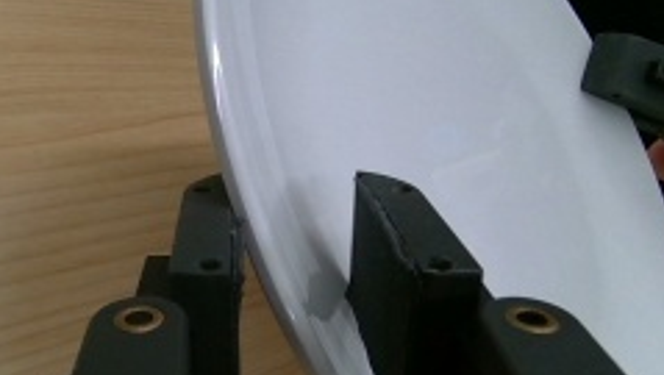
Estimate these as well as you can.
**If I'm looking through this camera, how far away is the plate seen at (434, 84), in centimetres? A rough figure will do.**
20 centimeters

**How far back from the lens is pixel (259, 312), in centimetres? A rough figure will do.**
20 centimeters

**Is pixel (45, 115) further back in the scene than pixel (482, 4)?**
No

